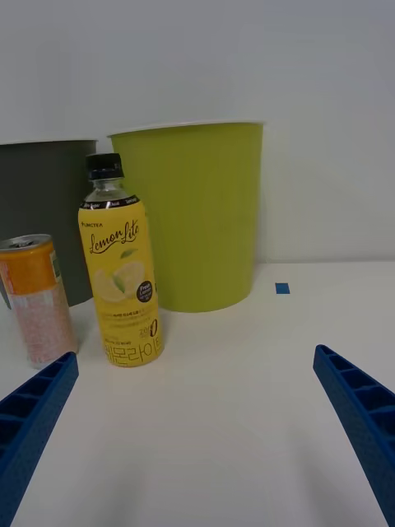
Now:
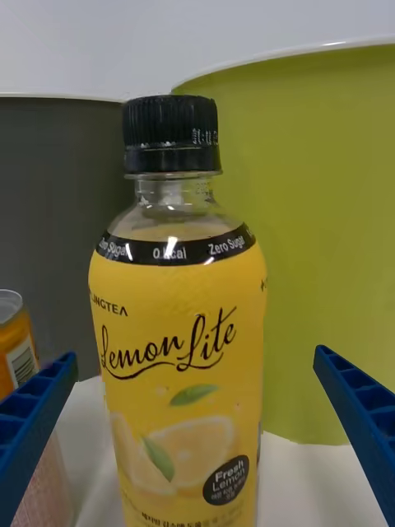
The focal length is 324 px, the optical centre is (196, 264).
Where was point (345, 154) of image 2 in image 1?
[181, 164]
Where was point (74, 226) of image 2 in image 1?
[58, 209]
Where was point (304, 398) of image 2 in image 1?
[190, 285]
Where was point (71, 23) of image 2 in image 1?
[33, 81]
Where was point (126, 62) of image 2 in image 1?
[74, 105]
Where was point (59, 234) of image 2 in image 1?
[50, 214]
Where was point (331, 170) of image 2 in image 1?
[177, 171]
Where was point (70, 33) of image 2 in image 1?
[33, 87]
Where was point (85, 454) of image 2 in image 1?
[78, 331]
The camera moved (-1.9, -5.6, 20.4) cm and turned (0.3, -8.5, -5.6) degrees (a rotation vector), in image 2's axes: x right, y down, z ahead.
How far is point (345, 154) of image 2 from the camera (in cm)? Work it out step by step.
In image 1: (181, 164)
Lens distortion: small
Without the rotation = (181, 164) rotated by (-0.3, 8.5, 5.6) degrees = (239, 167)
Shift in x = 239 - 345 = -106 px
Pixels from centre = 239 - 196 = 43 px
Depth = (focal length * move right - pixels from centre * move ahead) / shift = (324 * (-1.9) - 43 * 20.4) / (-106) = (-615.6 - 877.2) / (-106) = -1492.8 / (-106) = 14.1 cm
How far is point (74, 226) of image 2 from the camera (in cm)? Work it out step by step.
In image 1: (58, 209)
Lens distortion: small
Without the rotation = (58, 209) rotated by (-0.3, 8.5, 5.6) degrees = (117, 203)
Shift in x = 117 - 74 = 43 px
Pixels from centre = 117 - 196 = -79 px
Depth = (focal length * move right - pixels from centre * move ahead) / shift = (324 * (-1.9) - (-79) * 20.4) / 43 = (-615.6 - (-1611.6)) / 43 = 996 / 43 = 23.2 cm
